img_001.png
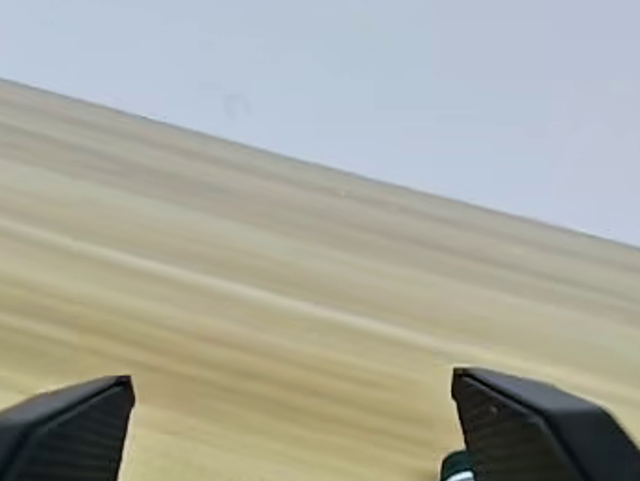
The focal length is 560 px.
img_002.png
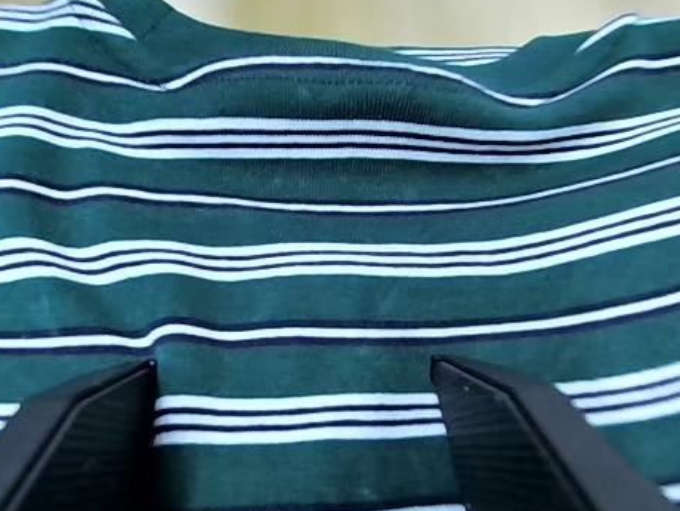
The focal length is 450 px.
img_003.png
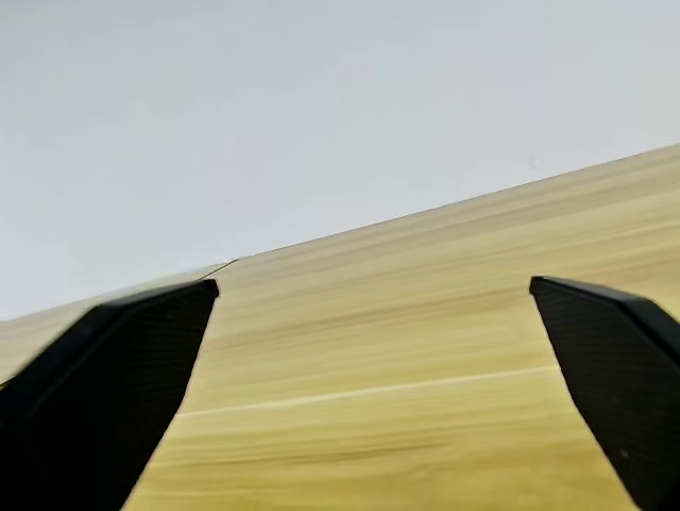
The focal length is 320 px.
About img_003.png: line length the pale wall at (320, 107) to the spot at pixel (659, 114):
0.573 meters
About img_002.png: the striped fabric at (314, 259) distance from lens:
0.116 meters
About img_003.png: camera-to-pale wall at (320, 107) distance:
0.580 meters
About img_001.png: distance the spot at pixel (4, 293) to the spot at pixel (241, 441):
0.130 meters
